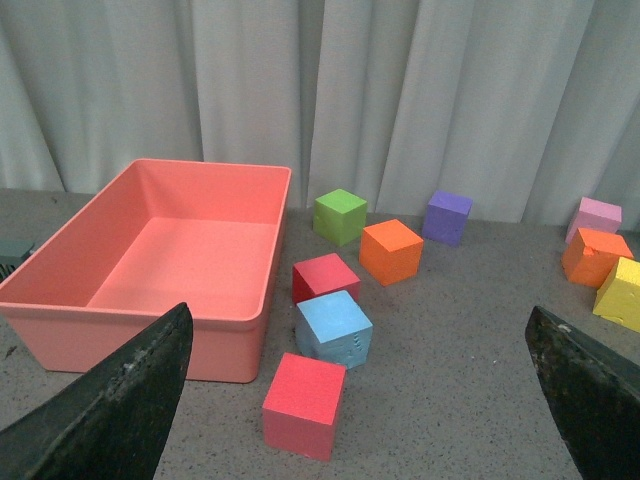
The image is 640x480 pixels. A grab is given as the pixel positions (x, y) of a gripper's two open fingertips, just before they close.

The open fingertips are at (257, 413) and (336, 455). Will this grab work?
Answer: Yes

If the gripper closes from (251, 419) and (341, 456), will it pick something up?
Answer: Yes

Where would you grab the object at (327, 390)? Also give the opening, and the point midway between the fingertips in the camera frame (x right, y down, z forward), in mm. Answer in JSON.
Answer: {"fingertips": [[259, 400], [349, 424]], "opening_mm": 83, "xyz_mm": [-14, 147, 352]}

